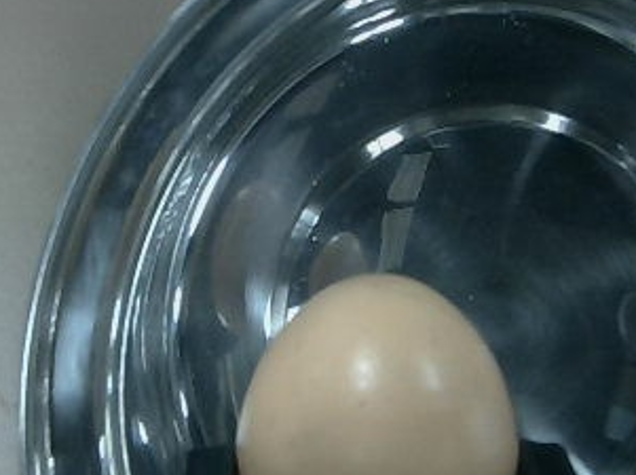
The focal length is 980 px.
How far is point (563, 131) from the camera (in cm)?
26.7
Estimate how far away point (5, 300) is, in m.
0.319
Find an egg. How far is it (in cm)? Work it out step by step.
Position in the image: (379, 416)
Edge pixels: (239, 467), (514, 467)
Size in the image = 514 − 239 = 275 px
Actual size ≈ 4.1 cm
Distance from the camera = focal length × actual size / size in the image = 980 × 4.1 / 275 = 14.6 cm
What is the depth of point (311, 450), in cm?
14.3
